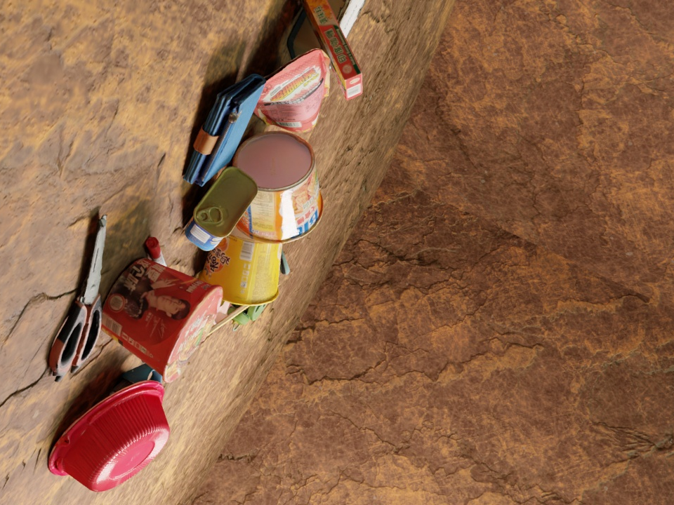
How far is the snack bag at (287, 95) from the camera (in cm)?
92.4
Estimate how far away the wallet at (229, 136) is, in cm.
80.8
